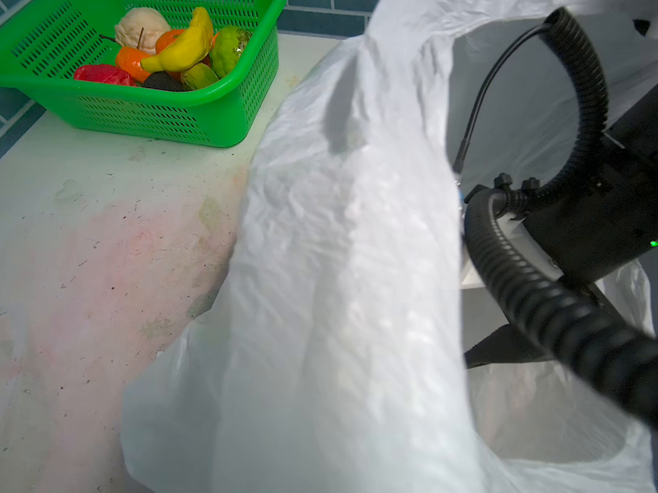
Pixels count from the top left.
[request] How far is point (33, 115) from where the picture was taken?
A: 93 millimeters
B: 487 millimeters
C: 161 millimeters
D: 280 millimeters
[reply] B
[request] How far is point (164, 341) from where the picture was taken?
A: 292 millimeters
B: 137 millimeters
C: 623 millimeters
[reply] A
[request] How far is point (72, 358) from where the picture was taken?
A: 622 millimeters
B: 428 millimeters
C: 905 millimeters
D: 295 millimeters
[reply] D
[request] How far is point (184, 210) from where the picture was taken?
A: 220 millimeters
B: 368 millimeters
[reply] B
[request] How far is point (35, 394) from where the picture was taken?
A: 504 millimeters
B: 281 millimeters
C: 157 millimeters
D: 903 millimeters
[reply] B
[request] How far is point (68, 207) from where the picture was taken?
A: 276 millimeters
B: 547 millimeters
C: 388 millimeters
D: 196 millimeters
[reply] C
